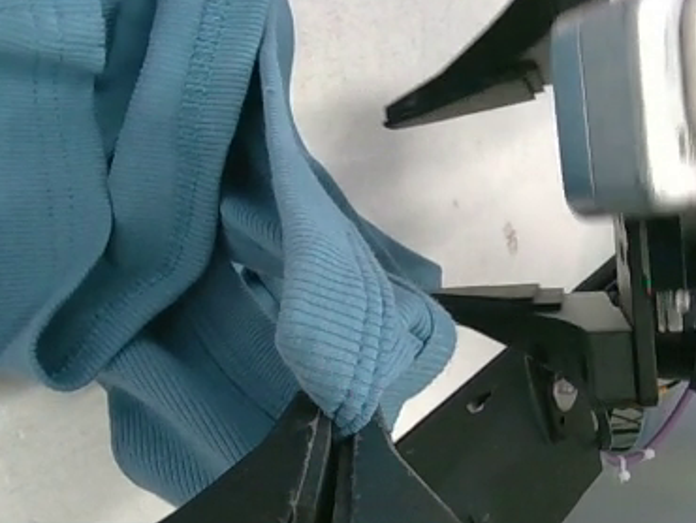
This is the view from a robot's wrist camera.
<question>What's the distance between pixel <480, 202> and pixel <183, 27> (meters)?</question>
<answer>about 0.228 m</answer>
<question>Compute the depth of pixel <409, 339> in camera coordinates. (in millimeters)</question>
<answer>about 142 mm</answer>
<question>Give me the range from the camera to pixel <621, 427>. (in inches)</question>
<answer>about 21.0 in</answer>
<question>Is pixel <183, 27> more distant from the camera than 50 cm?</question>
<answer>no</answer>
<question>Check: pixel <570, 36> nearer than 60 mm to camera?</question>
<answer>no</answer>
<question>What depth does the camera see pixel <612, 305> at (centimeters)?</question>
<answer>about 23.5 cm</answer>
